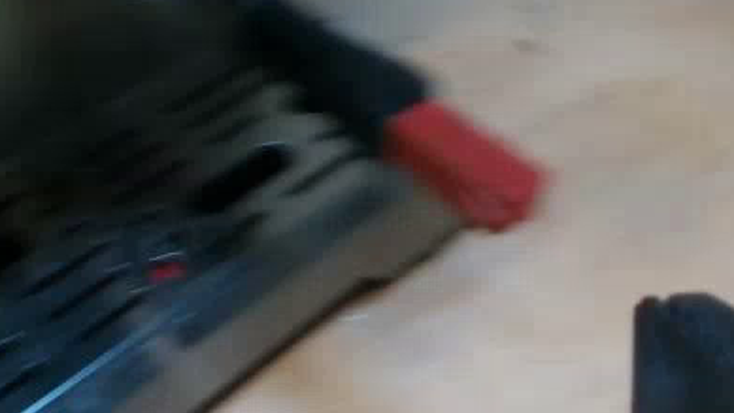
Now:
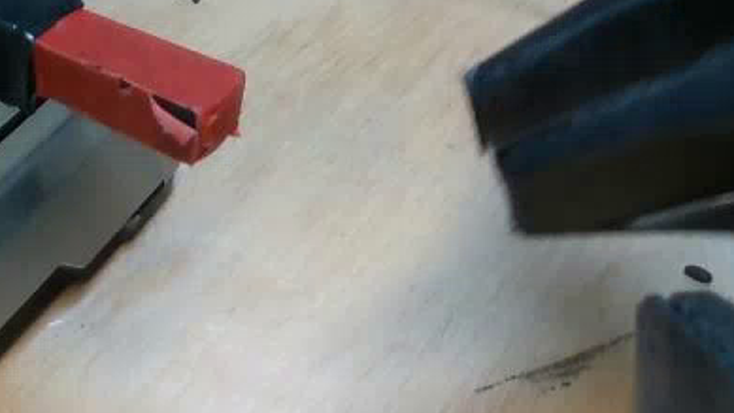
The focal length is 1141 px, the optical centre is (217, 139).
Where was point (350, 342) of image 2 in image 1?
[602, 393]
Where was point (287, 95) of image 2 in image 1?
[598, 156]
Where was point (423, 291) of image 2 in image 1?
hidden
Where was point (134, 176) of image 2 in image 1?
[443, 211]
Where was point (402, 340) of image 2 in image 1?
hidden
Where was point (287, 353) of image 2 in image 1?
[544, 390]
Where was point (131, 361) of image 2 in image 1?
[411, 363]
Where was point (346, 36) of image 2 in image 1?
[669, 109]
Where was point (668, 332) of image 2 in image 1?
on the gripper
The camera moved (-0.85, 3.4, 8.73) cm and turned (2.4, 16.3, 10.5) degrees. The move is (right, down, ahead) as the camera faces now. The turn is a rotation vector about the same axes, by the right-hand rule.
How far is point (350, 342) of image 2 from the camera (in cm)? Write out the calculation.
Match in image 1: (602, 393)
Lens distortion: small
With the camera's turn undone = (602, 393) rotated by (-2.4, -16.3, -10.5) degrees = (309, 385)
Shift in y = 385 - 342 = 43 px
Pixels from centre = 385 - 139 = 246 px
Depth = (focal length * move down - pixels from centre * move ahead) / shift = (1141 * 3.4 - 246 * 8.73) / 43 = (3879.4 - 2147.58) / 43 = 1731.82 / 43 = 40.3 cm
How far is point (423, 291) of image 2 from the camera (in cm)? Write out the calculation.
Match in image 1: hidden, so can't triangulate
Estimated depth ≈ 41.2 cm
